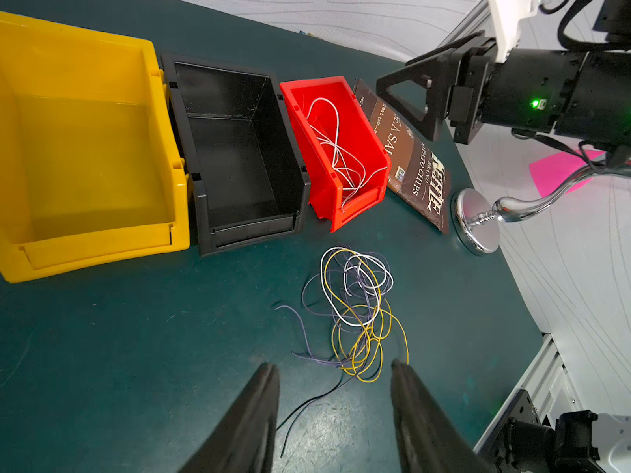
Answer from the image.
Aligning the claw with the yellow bin at <75, 184> in the end effector's frame takes 24.1 cm to the left and 1.1 cm up.
The gripper's vertical error to the red plastic bin at <356, 138>, expressed in its own frame, is 2.2 cm up.
Looking down the gripper's axis, the fingertips are behind the red plastic bin at <356, 138> by 34.4 cm.
The along-axis distance from the fingertips to the black bin at <230, 120> works out to 31.1 cm.
